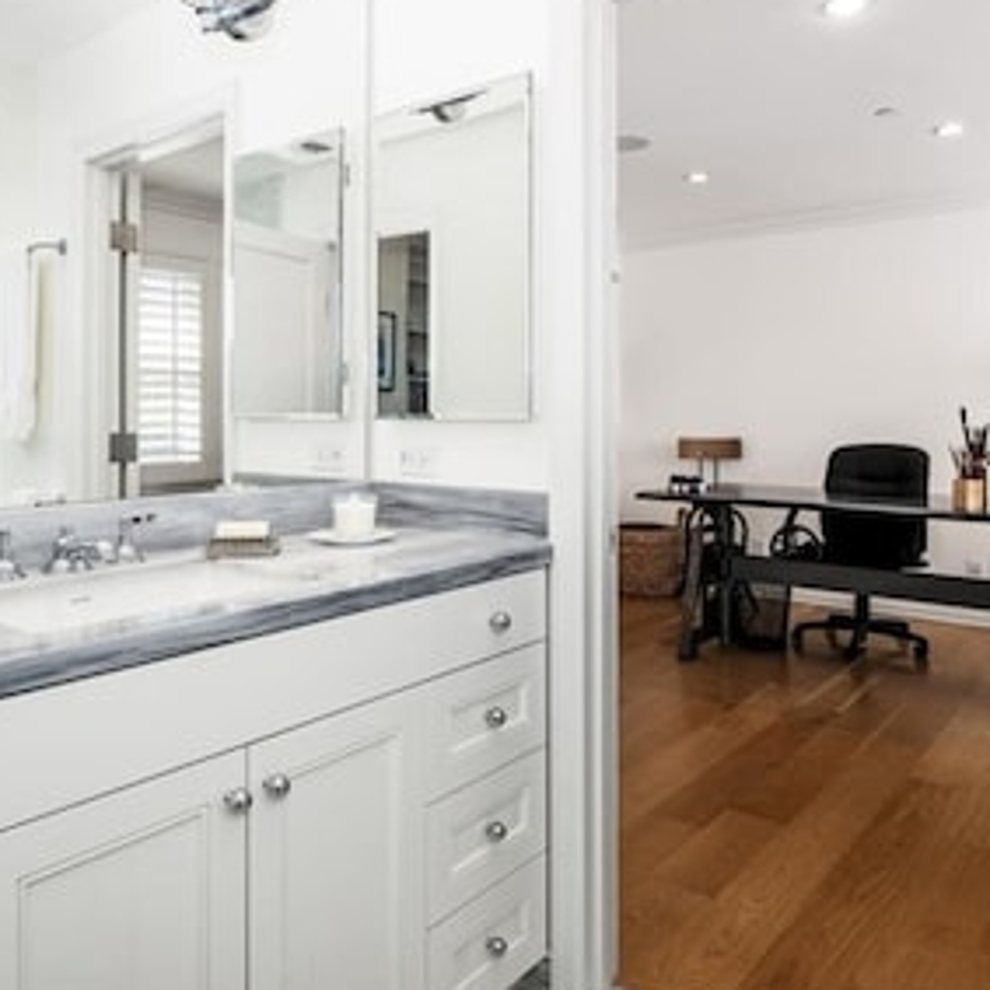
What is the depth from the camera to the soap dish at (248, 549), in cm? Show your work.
Edge pixels: (206, 549), (280, 546)
Physical size parallel to the image plane ≈ 14.7 cm
Apparent size = √((280 − 206)² + (549 − 546)²) = 74 px
Focal length ≈ 870 px
Depth = focal length × physical size / apparent size = 870 × 14.7 / 74 = 172.8 cm
